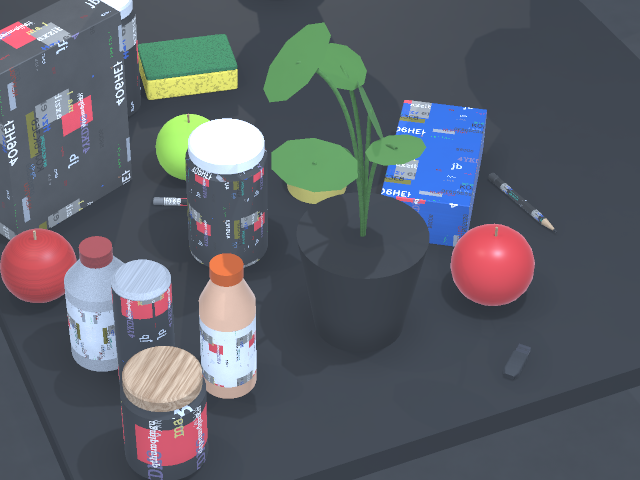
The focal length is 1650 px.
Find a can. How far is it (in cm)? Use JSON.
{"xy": [141, 308], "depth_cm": 143.5}
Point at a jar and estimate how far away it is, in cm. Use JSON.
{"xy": [164, 413], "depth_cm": 138.6}
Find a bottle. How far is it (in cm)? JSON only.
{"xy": [228, 329], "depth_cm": 146.3}
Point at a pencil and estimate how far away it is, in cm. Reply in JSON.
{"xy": [520, 201], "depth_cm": 173.5}
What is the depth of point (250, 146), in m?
1.584
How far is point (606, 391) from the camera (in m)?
1.565
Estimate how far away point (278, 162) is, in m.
1.376
